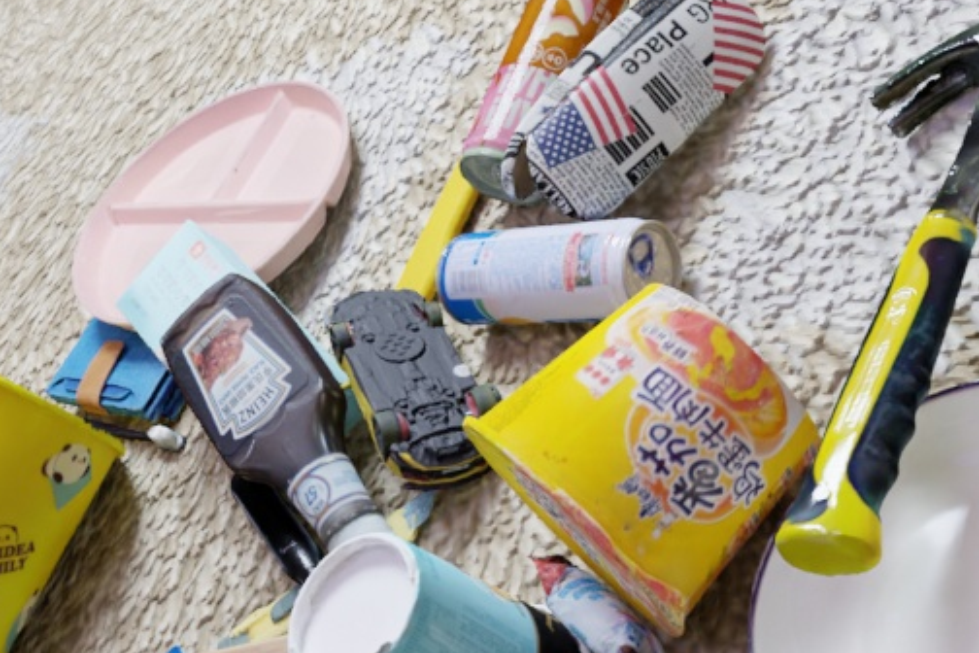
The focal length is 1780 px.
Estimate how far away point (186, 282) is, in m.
1.073
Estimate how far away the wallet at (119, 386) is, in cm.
125.2
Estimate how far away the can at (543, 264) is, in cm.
97.1
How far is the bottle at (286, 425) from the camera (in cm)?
100.7
